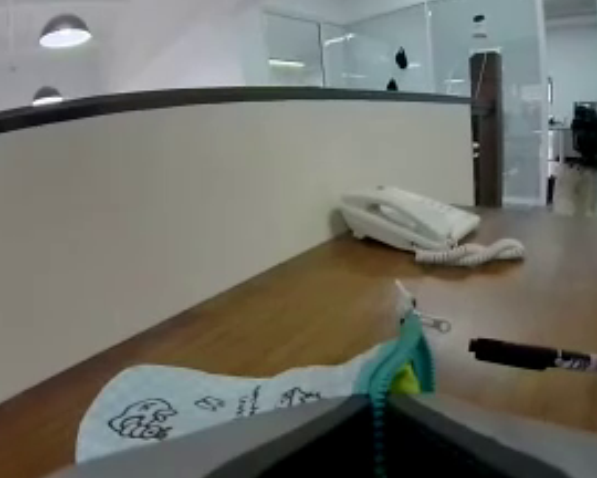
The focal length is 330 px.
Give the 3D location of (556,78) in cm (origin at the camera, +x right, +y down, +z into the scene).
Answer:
(305.0, -202.6, 303.4)

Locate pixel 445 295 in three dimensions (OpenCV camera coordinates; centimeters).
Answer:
(16.9, 6.7, 35.8)

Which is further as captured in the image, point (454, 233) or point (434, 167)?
point (434, 167)

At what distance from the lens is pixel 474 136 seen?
1501 millimetres

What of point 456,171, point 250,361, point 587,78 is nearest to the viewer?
point 250,361

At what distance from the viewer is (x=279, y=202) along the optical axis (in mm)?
532

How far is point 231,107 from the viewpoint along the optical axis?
0.458 m

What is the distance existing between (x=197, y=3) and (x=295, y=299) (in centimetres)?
386.5

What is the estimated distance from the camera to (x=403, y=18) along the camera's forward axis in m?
3.588

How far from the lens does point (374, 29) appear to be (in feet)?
12.832

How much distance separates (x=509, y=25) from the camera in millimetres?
2760

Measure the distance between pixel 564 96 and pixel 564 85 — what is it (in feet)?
0.461

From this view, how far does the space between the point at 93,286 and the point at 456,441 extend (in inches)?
15.90

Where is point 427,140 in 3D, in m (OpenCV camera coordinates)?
(0.352, -0.279, 0.854)

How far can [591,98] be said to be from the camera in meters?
2.816

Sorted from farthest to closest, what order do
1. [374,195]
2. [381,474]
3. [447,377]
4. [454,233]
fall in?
[374,195] > [454,233] > [447,377] > [381,474]

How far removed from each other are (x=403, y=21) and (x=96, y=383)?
15.140ft

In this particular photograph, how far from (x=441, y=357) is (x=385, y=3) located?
458.1 centimetres

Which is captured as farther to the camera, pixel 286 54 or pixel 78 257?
pixel 286 54

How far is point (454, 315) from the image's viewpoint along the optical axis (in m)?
0.317

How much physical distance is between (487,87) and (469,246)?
1.569m

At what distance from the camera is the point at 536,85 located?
2.782 meters

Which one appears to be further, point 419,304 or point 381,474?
point 419,304
